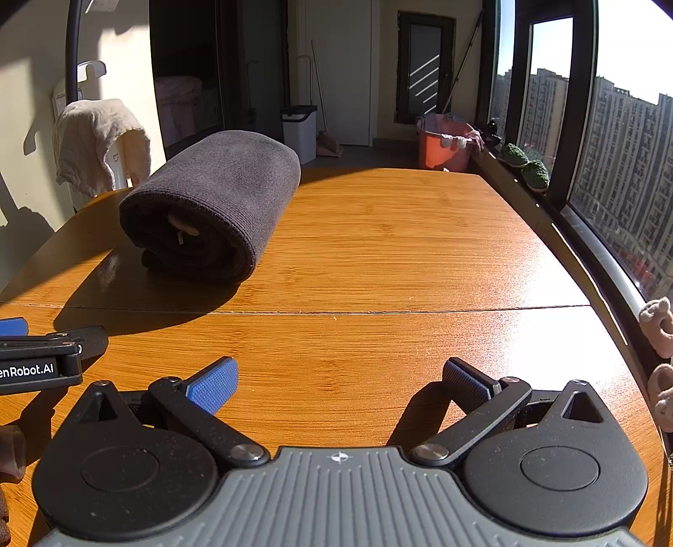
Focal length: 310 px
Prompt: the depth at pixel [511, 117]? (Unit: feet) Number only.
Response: 5

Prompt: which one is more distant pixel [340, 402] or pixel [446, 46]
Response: pixel [446, 46]

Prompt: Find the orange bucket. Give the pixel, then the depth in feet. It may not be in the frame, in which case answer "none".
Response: [444, 147], 6 feet

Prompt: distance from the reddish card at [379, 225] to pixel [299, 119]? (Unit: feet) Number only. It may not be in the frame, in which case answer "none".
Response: none

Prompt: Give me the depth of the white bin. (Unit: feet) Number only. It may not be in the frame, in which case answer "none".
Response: 6

